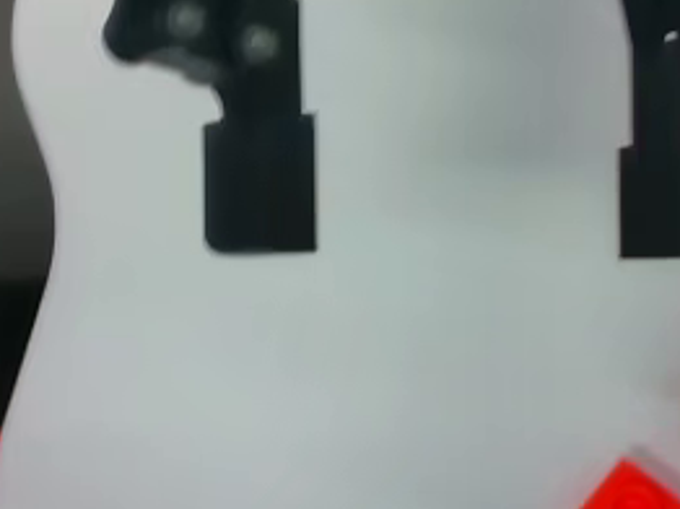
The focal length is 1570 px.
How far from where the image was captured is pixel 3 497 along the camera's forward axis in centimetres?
29.2

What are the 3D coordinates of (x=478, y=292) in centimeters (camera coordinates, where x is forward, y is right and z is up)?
(29.6, 2.6, -0.7)

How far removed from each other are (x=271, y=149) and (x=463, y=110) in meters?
0.13

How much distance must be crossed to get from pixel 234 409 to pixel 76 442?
0.097 ft

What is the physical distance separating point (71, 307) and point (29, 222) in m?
0.65

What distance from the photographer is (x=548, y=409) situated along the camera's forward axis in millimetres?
286

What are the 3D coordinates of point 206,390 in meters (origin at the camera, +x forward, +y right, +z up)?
(0.295, -0.025, -0.025)

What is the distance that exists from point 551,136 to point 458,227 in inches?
1.05

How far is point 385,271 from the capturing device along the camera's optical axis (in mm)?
300

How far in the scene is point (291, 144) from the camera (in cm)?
18.5

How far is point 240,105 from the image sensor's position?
183 millimetres

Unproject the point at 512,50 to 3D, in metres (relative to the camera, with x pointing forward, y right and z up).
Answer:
(0.315, 0.035, 0.041)

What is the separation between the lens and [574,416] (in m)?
0.28

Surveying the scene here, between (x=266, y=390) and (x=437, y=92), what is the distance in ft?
0.23

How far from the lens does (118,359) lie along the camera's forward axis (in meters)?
0.30

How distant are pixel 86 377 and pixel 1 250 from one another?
0.70 meters

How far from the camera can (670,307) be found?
0.953 feet

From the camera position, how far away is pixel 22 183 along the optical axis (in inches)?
35.25
